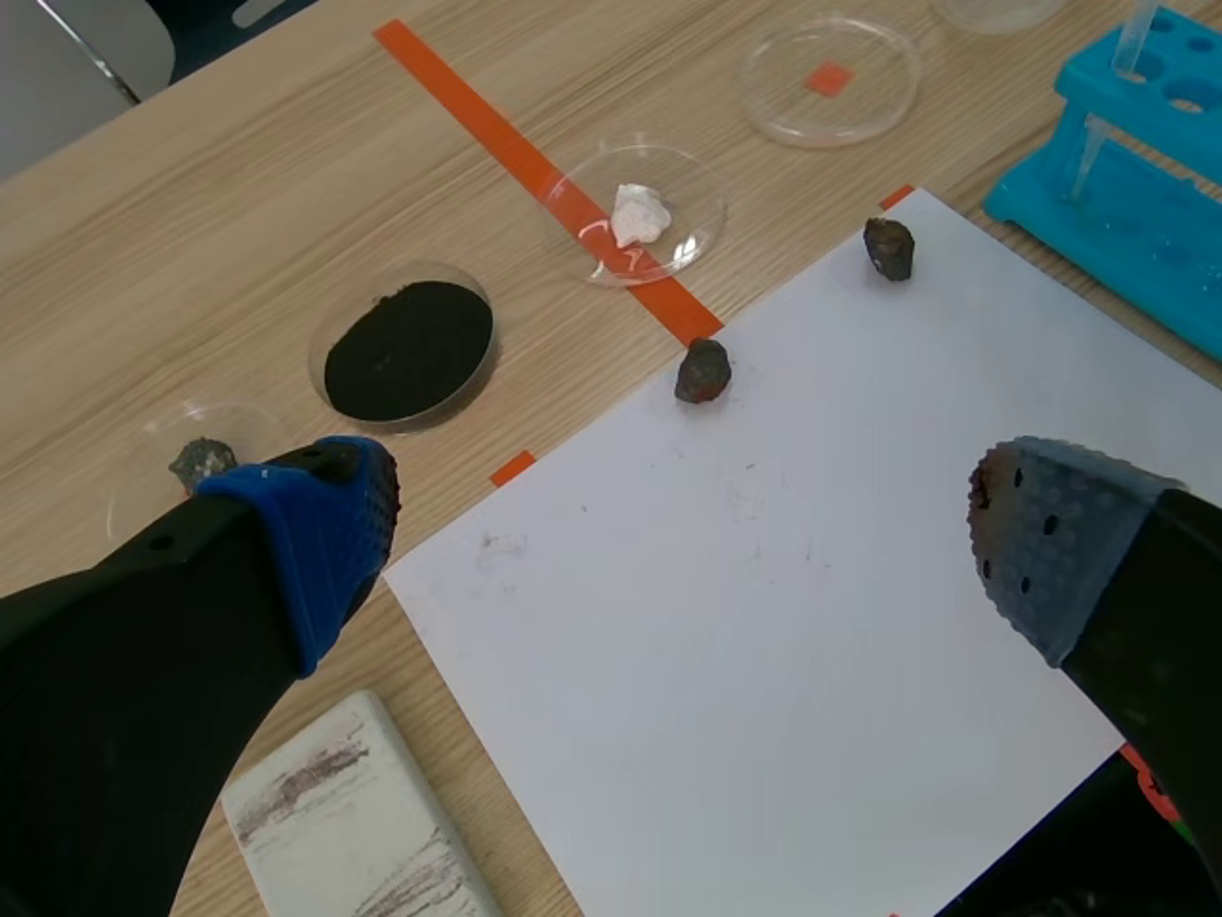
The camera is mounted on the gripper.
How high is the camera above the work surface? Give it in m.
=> 0.273 metres
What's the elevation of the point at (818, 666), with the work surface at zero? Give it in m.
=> 0.000 metres
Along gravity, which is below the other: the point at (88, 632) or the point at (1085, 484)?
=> The point at (1085, 484)
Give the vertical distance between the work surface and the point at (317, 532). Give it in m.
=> 0.191 metres
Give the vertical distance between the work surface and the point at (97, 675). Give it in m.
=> 0.216 metres
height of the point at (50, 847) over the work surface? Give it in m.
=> 0.214 metres
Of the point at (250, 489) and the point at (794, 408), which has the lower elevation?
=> The point at (794, 408)
